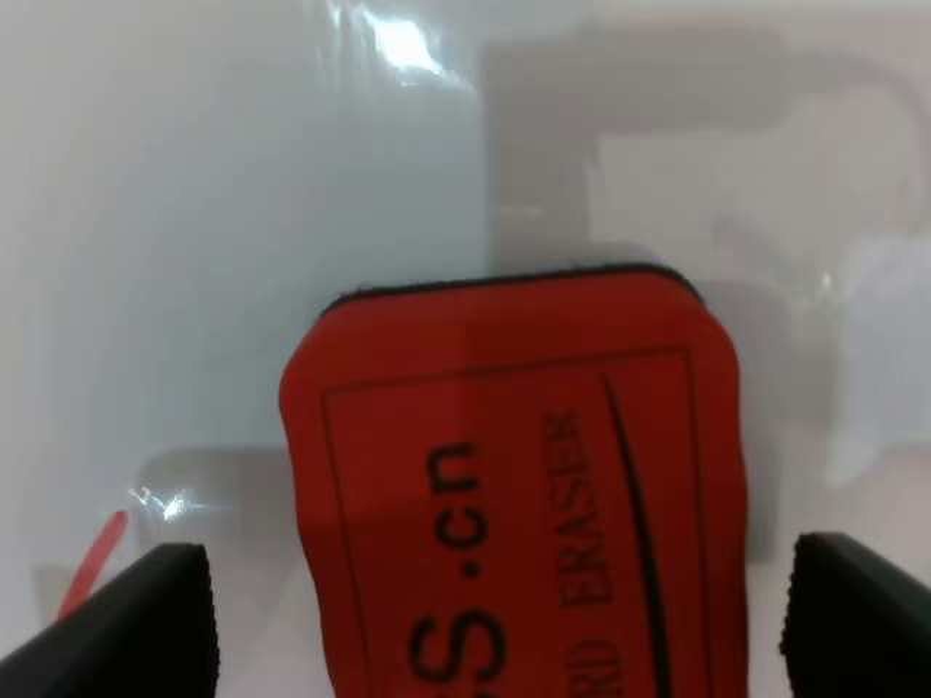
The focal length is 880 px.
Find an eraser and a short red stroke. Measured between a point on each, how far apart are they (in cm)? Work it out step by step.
Eraser: at (509, 495), depth ≈ 11.1 cm
Short red stroke: at (89, 566), depth ≈ 13.7 cm
Gap in the image plane ≈ 6.5 cm
Depth gap = 13.7 - 11.1 = 2.6 cm
Total distance = sqrt(gap in the image plane^2 + depth gap^2) = sqrt(6.5^2 + 2.6^2) = 7.0 cm
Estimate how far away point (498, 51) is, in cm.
11.3
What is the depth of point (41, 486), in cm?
13.4
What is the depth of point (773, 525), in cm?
13.1
